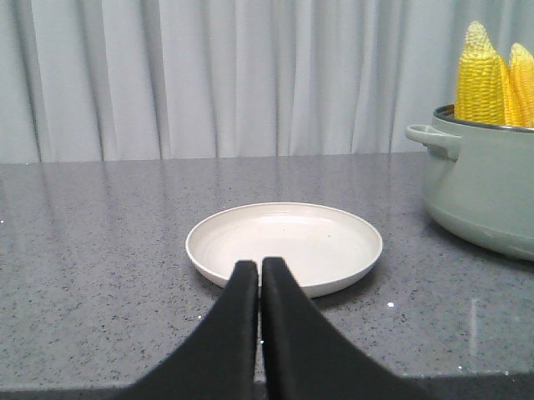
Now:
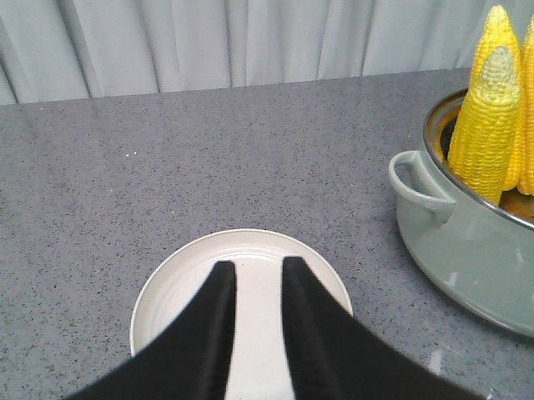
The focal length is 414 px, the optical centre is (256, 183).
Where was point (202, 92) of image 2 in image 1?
[252, 158]
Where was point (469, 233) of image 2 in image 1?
[476, 158]
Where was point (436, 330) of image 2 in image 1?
[464, 267]
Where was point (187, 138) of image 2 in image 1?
[238, 177]
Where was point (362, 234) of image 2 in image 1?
[392, 220]
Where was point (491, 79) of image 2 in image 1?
[471, 42]
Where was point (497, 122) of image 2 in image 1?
[483, 72]
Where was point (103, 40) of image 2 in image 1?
[179, 112]
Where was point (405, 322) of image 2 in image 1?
[434, 263]
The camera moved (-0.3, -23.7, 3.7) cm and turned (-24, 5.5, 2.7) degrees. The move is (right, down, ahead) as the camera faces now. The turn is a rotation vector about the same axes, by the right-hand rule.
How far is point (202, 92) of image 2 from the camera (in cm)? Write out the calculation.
In image 1: (252, 158)
Lens distortion: small
With the camera's turn undone = (252, 158) rotated by (24, -5.5, -2.7) degrees = (203, -32)
Disparity in y = -32 - 92 = -124 px
Pixels from centre = -32 - 183 = -215 px
Depth = (focal length * move down - pixels from centre * move ahead) / disparity = (414 * (-23.7) - (-215) * 3.7) / (-124) = (-9811.8 - (-795.5)) / (-124) = -9016.3 / (-124) = 72.7 cm
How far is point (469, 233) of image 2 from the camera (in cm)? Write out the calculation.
In image 1: (476, 158)
Lens distortion: small
With the camera's turn undone = (476, 158) rotated by (24, -5.5, -2.7) degrees = (445, -37)
Disparity in y = -37 - 233 = -270 px
Pixels from centre = -37 - 183 = -220 px
Depth = (focal length * move down - pixels from centre * move ahead) / disparity = (414 * (-23.7) - (-220) * 3.7) / (-270) = (-9811.8 - (-814)) / (-270) = -8997.8 / (-270) = 33.3 cm
